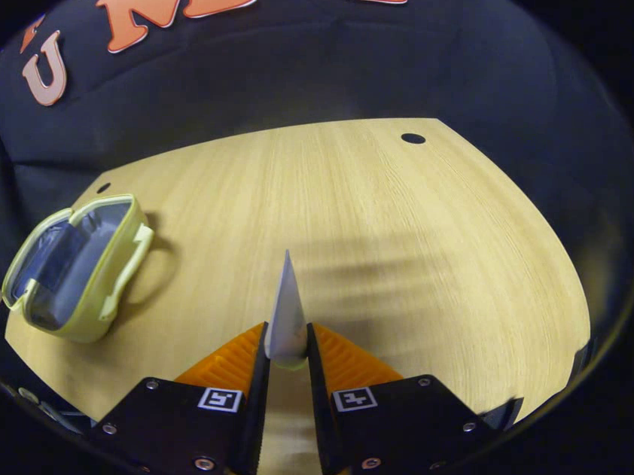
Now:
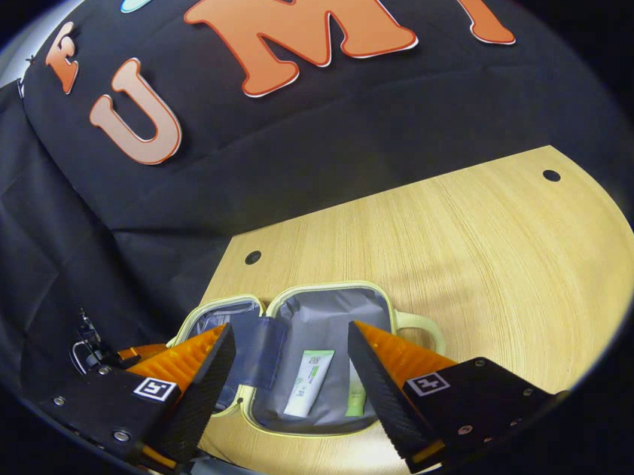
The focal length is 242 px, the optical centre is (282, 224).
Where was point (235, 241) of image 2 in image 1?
[101, 176]
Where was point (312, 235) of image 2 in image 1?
[147, 172]
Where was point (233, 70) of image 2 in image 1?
[107, 34]
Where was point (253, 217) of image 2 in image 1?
[111, 154]
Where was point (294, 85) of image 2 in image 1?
[143, 42]
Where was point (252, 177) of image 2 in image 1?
[110, 117]
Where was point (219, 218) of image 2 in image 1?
[89, 154]
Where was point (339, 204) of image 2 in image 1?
[178, 146]
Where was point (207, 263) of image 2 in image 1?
[79, 197]
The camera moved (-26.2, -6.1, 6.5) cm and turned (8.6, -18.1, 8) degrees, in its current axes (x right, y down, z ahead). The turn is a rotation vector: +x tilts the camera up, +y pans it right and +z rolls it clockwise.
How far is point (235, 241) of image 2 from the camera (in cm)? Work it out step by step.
Same point in image 1: (101, 176)
Lens distortion: too large to triangulate
Depth ~ 80.7 cm
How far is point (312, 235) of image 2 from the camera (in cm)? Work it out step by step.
Same point in image 1: (147, 172)
Lens distortion: too large to triangulate
Depth ~ 61.8 cm
